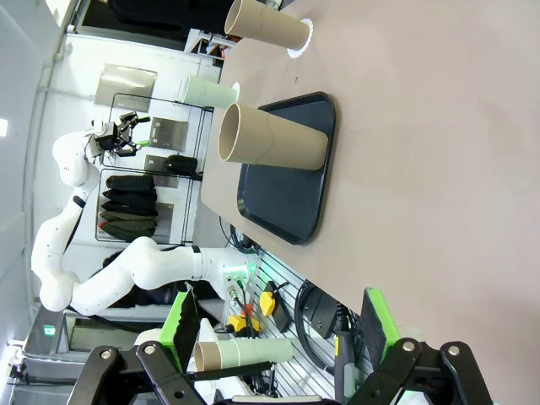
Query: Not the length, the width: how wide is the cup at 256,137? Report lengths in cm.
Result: I'd estimate 7.2 centimeters.
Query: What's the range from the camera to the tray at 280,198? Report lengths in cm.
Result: The tray at 280,198 sits about 59.7 centimeters away.
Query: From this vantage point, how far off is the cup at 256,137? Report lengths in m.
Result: It's 0.402 meters away.
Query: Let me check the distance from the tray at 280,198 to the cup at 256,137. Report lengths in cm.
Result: 21.3 centimeters
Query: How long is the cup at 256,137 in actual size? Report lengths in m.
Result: I'd put the cup at 256,137 at 0.165 meters.
